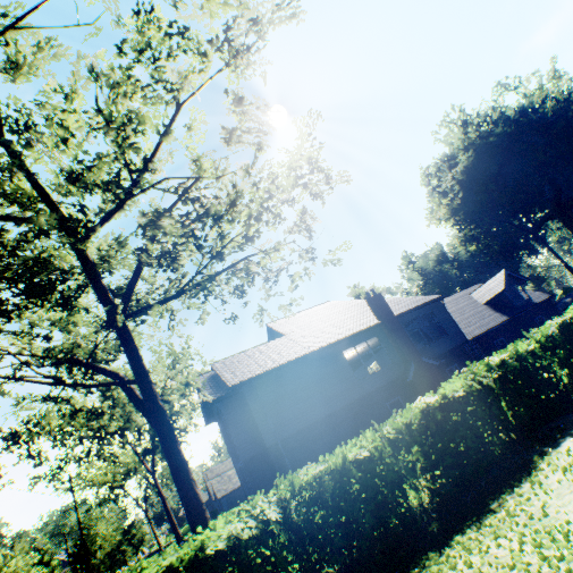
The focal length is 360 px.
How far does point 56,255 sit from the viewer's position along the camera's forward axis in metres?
9.14

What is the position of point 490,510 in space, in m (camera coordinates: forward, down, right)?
(7.44, 4.68, 4.30)

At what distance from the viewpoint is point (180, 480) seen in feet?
31.7

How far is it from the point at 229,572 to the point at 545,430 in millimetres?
9359

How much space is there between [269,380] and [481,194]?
42302mm

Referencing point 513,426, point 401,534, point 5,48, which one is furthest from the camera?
point 513,426

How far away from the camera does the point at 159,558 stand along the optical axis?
7.70m

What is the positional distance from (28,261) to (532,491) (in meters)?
11.5

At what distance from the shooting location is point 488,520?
22.9 feet

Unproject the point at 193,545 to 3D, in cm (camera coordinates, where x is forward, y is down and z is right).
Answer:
(774, 531, -187)

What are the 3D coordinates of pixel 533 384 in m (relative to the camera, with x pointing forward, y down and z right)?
(11.69, 3.27, 8.32)

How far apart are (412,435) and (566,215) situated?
54.9m

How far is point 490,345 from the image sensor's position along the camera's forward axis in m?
24.3

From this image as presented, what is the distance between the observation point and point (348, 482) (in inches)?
370

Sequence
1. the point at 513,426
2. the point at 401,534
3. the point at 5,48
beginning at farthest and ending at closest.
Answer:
the point at 513,426 > the point at 401,534 > the point at 5,48

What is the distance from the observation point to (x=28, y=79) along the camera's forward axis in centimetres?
772

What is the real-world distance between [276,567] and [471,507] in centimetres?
451

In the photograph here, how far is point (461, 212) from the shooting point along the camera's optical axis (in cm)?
5321

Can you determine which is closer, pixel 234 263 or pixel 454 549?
pixel 454 549

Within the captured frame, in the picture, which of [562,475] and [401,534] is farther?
[401,534]

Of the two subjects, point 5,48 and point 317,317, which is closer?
point 5,48

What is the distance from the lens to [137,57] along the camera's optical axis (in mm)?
7262

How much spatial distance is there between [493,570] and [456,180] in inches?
1919
